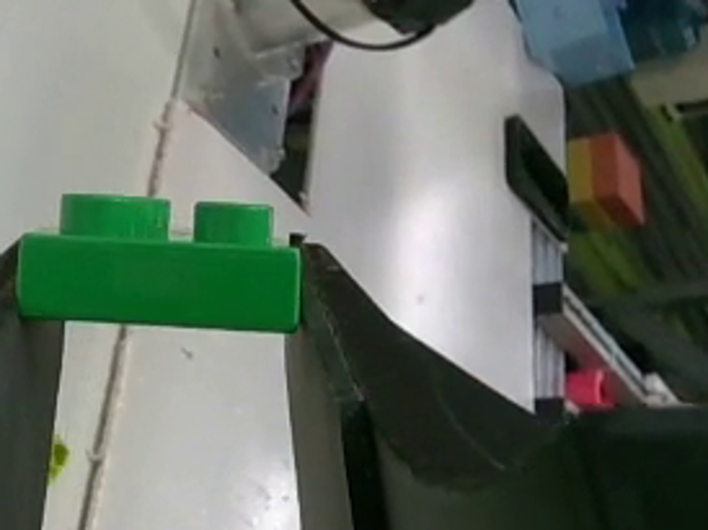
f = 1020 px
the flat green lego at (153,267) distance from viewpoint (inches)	4.4
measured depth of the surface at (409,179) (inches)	29.1
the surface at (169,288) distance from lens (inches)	4.5
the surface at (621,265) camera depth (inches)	159.0
